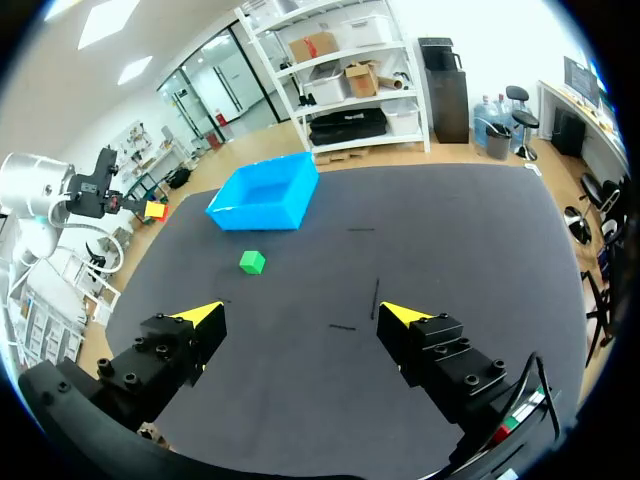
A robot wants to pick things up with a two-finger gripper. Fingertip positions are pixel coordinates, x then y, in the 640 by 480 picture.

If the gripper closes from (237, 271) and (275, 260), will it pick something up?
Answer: Yes

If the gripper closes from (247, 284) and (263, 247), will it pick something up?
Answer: Yes

